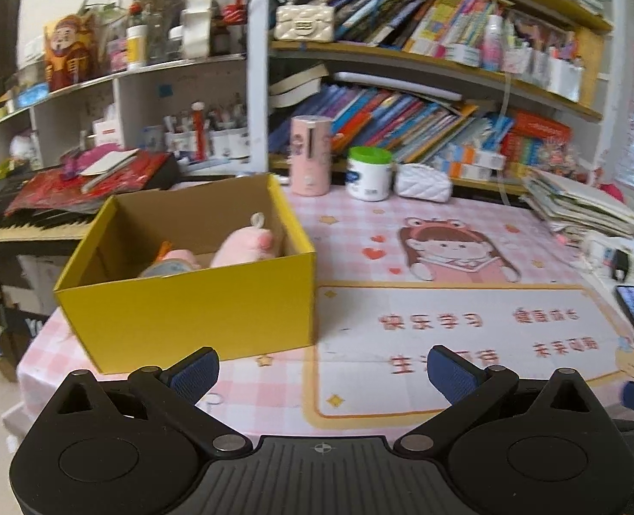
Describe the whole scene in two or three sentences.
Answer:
A cluttered desk is covered with a pink and white checkered mat that has a cartoon girl and Chinese characters printed on it. An open yellow box with plush toys inside sits on the left side of the desk, and shelves behind it hold books, stationery and bottles. Black gripper fingers reach in from the bottom of the view, and part of a piano-style keyboard shows at the left.
The pink cylinder at (311,156) is how far from the camera? Report lengths in m. Round it.
Answer:
around 0.63 m
Which sits further from the lens, the point at (154,424) or the yellow cardboard box at (186,315)?
Answer:
the yellow cardboard box at (186,315)
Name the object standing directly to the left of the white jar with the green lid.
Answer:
It is a pink cylindrical container.
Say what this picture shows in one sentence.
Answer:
A robot gripper faces a desk with a pink checkered cover, a yellow box holding soft toys, and shelves full of books behind it.
Work out how far the pink plush toy at (242,252) is from the camera's viewpoint. Report lengths in m. Round it.
Answer:
around 0.36 m
